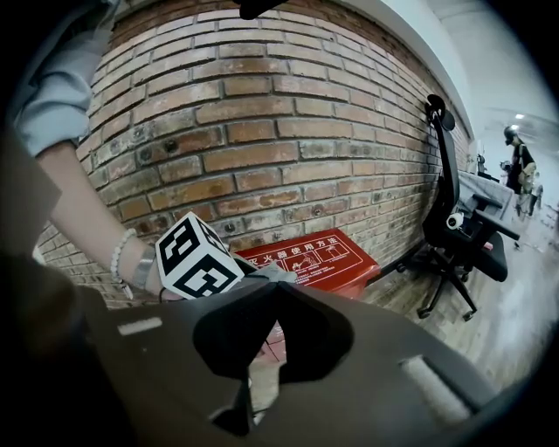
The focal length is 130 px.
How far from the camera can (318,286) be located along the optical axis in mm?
252

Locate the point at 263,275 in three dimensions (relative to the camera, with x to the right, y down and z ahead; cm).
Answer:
(-3.3, 11.3, 25.2)

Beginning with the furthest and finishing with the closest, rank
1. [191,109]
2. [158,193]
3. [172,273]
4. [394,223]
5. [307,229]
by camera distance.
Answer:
1. [394,223]
2. [307,229]
3. [158,193]
4. [191,109]
5. [172,273]

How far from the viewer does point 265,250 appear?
365mm

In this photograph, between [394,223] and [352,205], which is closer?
[352,205]

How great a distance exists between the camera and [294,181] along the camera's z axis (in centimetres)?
35.7

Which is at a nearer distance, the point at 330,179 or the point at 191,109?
the point at 191,109

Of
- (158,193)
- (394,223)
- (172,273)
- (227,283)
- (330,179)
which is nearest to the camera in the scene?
(172,273)

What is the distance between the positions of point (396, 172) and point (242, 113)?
2.090ft

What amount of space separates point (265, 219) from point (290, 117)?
0.28 metres

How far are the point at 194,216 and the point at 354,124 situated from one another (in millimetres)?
484

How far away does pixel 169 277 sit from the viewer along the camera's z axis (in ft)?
0.33

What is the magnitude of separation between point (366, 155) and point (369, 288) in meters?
0.80

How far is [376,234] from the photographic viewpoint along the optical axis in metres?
0.56

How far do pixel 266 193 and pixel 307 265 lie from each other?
21.2cm

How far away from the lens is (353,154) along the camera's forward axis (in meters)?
0.37

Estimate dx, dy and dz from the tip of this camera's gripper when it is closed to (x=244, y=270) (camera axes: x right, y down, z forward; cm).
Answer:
(-6.4, 5.0, 14.7)

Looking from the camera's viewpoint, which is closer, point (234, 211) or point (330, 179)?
point (234, 211)

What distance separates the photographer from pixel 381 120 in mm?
344

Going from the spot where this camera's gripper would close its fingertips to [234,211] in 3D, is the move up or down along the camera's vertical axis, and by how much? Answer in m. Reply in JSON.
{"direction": "up", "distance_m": 0.074}

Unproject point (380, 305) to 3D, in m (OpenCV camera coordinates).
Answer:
(0.606, 0.519, 0.602)

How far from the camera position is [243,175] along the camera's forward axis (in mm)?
314

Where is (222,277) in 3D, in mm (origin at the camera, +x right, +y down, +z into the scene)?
(-64, 64, 133)

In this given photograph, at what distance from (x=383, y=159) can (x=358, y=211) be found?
23.0 cm

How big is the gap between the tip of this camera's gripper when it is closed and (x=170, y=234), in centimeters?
12.8

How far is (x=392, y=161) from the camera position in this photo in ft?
1.40

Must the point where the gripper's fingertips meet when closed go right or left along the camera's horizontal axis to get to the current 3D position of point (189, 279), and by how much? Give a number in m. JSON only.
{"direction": "left", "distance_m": 0.084}
